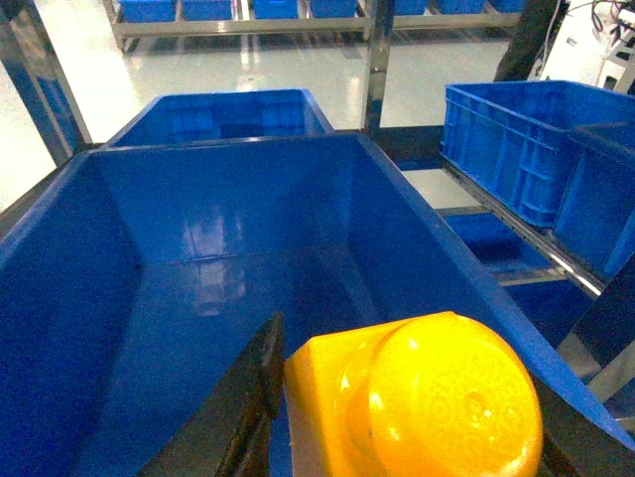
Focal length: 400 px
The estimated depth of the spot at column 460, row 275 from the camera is 28.2 cm.
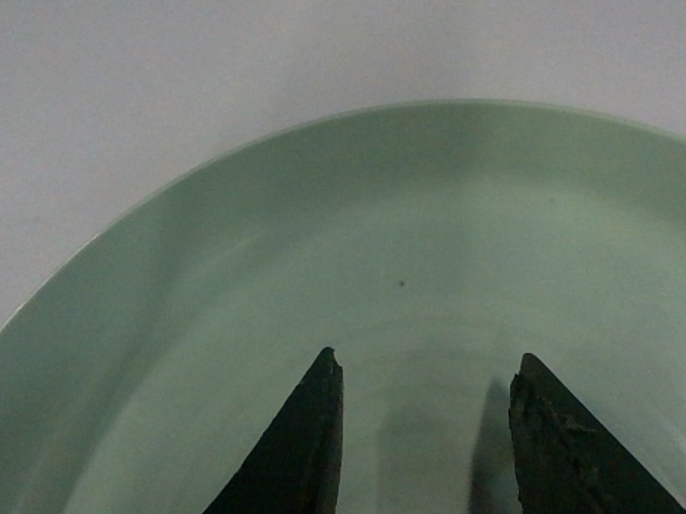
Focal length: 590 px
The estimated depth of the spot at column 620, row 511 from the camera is 6.7 cm.
